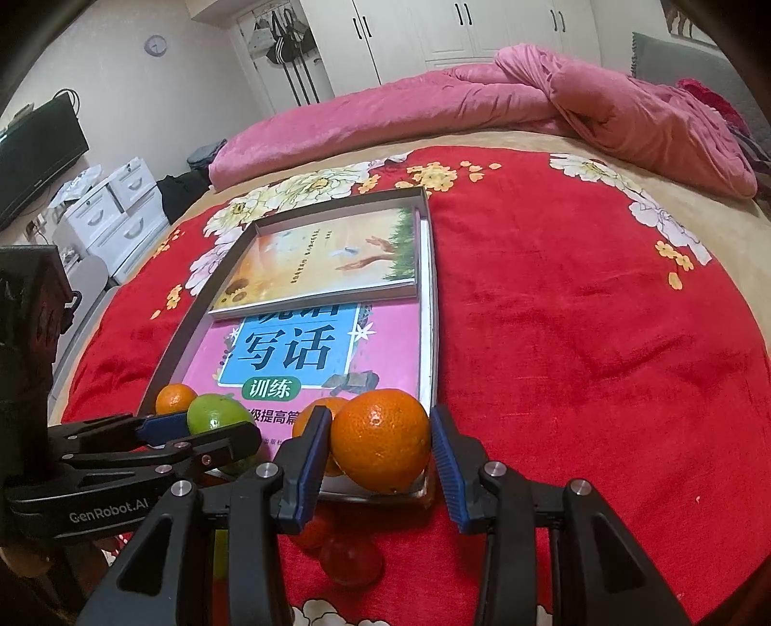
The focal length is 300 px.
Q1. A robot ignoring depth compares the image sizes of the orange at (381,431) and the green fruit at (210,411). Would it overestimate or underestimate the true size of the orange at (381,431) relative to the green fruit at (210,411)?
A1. overestimate

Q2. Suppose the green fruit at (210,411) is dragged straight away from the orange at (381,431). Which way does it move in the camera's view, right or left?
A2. left

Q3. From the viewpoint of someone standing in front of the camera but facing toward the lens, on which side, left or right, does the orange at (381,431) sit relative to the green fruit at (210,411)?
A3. left

